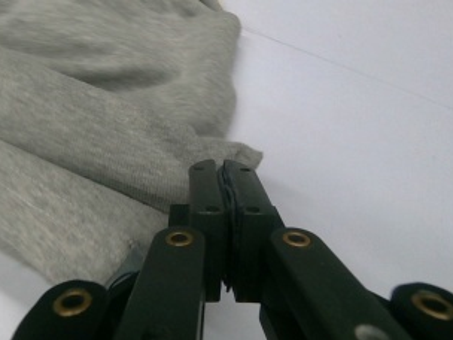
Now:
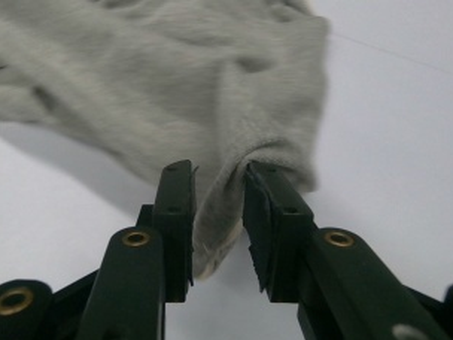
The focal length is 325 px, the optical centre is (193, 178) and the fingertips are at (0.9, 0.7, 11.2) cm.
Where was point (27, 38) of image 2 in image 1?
out of view
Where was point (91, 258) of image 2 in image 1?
out of view
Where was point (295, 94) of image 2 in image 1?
[192, 119]
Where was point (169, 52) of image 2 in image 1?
[32, 69]
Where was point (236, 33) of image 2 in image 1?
[119, 36]
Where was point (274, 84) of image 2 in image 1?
[167, 105]
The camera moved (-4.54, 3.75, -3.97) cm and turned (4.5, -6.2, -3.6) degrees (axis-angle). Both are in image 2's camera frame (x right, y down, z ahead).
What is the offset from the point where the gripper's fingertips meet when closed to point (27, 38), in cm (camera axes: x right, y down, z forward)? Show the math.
Match in image 1: out of view, so can't triangulate
Depth by eye ≈ 21.1 cm
Right of the camera ≈ -10.9 cm
Down from the camera ≈ -9.2 cm
Offset = (right, down, depth) - fingertips = (-10.9, -9.2, 21.1) - (0.9, 0.7, 11.2) = (-11.8, -9.9, 9.9) cm
Between the fingers? no
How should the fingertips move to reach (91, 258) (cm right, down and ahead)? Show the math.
Match in image 1: out of view, so can't triangulate
Depth by eye ≈ 16.8 cm
Right of the camera = (x - centre x) × depth / focal length = (91 - 193) × 16.8 / 325 = -5.3 cm
Down from the camera = (y - centre y) × depth / focal length = (258 - 178) × 16.8 / 325 = 4.1 cm
Offset = (right, down, depth) - fingertips = (-5.3, 4.1, 16.8) - (0.9, 0.7, 11.2) = (-6.2, 3.4, 5.6) cm
Between the fingers? no
